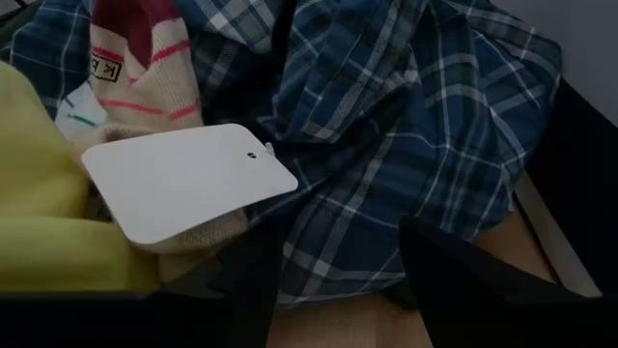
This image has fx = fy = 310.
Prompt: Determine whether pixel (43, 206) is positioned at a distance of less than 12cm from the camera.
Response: Yes

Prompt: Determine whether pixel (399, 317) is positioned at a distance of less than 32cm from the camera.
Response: Yes

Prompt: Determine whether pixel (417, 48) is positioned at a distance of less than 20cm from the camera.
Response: Yes

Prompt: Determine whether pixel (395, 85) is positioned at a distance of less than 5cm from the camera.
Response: No

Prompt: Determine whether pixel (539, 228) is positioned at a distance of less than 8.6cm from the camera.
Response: No

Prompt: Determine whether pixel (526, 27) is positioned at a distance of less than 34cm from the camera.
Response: Yes

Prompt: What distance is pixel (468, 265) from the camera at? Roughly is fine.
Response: 7cm

